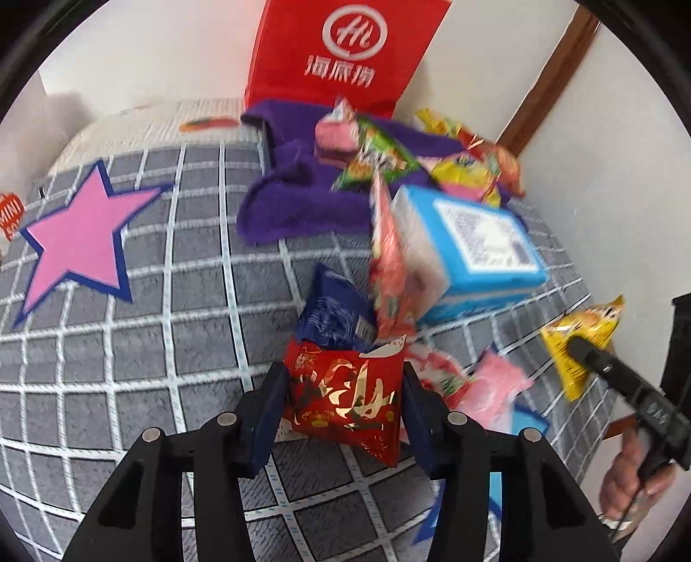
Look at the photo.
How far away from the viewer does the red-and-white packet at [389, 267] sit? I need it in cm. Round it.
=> 17 centimetres
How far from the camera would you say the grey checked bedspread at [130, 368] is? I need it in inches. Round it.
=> 4 inches
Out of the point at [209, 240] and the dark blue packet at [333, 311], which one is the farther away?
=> The point at [209, 240]
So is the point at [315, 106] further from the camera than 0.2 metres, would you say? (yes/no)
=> Yes
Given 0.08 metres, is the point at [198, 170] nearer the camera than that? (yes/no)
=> No
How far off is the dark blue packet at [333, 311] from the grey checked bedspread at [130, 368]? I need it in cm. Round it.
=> 12 centimetres
